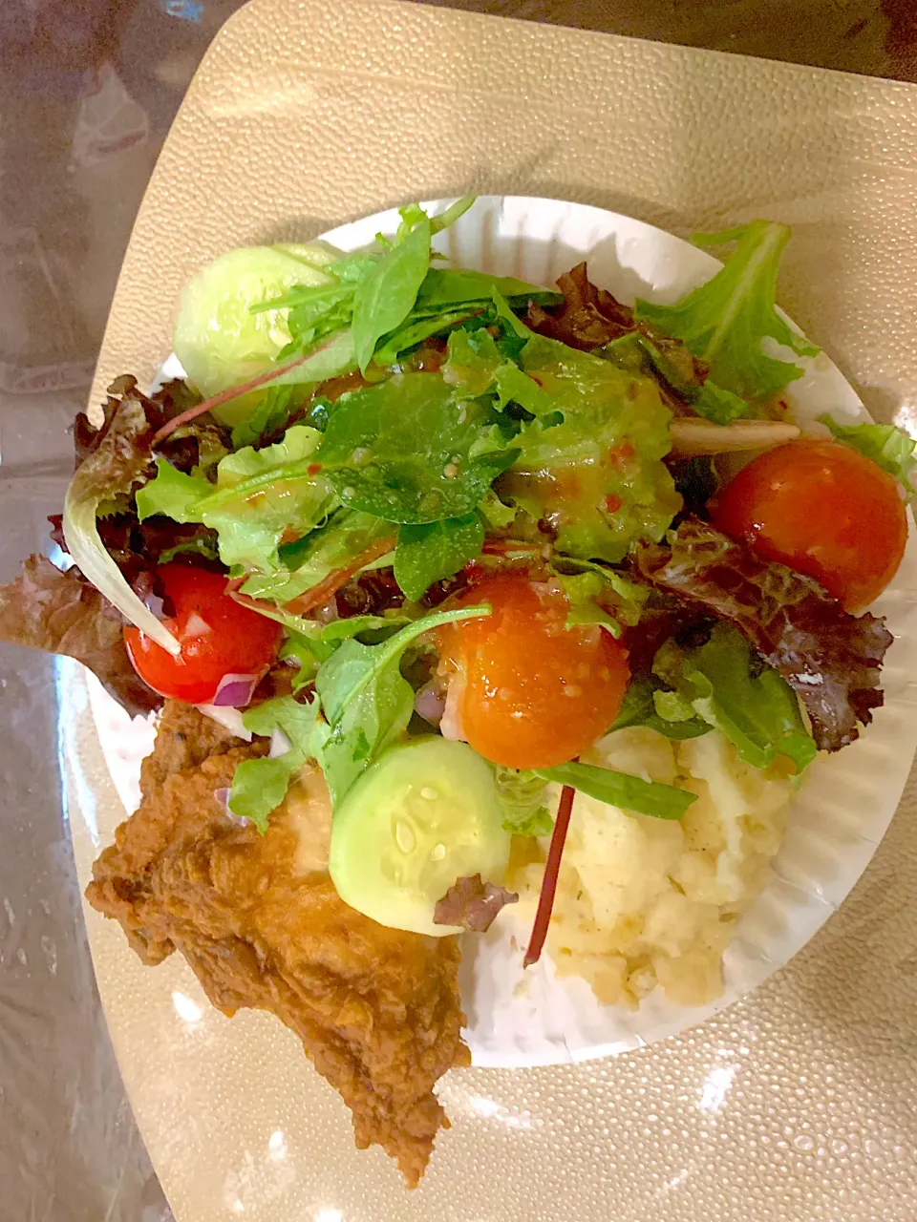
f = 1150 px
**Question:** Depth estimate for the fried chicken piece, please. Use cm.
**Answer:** 23.6 centimeters

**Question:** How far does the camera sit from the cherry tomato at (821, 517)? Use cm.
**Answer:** 21.1 centimeters

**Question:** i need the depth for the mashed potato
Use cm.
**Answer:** 23.4 centimeters

